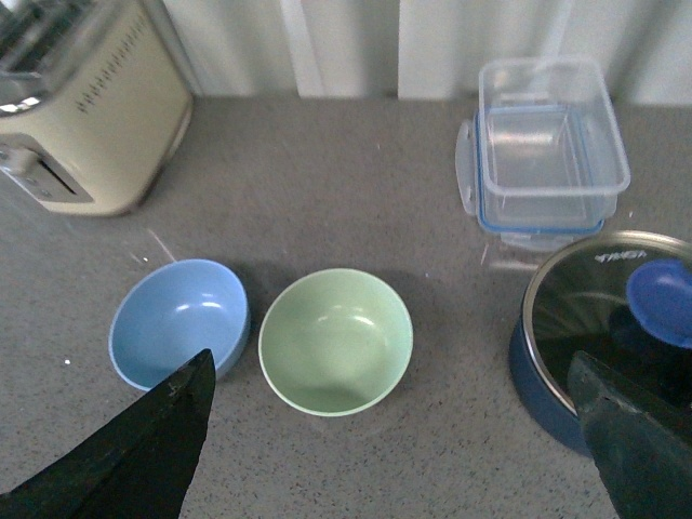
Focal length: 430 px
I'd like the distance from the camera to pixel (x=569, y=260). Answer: 324 mm
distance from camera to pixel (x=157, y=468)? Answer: 76 mm
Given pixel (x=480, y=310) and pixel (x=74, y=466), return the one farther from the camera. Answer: Pixel (x=480, y=310)
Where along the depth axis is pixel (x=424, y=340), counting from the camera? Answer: 407 mm
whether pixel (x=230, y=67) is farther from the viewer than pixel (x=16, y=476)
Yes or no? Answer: Yes
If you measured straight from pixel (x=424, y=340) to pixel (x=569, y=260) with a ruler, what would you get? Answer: 147 mm
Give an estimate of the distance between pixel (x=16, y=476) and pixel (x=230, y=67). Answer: 539 mm
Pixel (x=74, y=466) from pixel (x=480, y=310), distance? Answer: 389 mm
